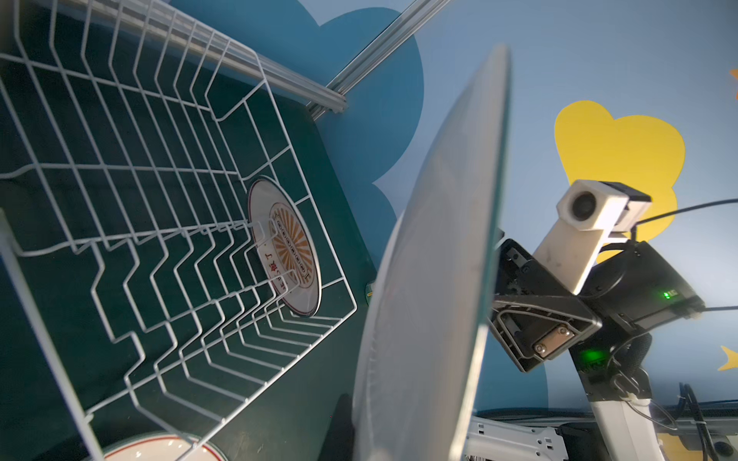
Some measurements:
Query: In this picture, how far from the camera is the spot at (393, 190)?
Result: Roughly 75.4 centimetres
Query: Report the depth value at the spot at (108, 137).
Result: Roughly 31.3 centimetres
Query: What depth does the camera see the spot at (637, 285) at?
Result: Roughly 24.1 centimetres
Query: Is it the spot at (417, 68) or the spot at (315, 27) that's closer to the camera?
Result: The spot at (315, 27)
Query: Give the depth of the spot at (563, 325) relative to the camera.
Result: Roughly 19.2 centimetres
